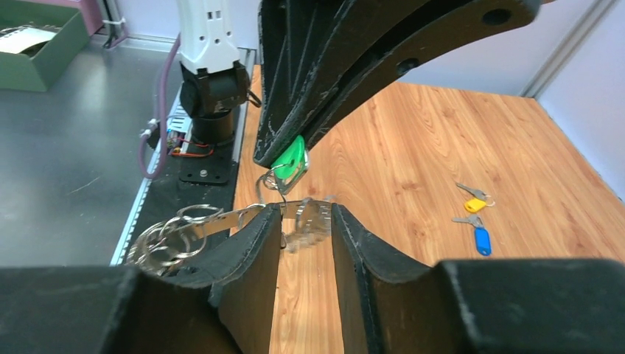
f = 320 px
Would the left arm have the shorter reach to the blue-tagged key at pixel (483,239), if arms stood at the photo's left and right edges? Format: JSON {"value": "no"}
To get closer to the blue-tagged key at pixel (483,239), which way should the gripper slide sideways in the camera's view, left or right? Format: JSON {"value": "right"}
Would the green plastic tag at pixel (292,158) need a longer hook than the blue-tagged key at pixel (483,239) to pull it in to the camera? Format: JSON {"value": "no"}
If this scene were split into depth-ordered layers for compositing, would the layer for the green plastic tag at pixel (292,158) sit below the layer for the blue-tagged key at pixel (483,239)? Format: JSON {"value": "no"}
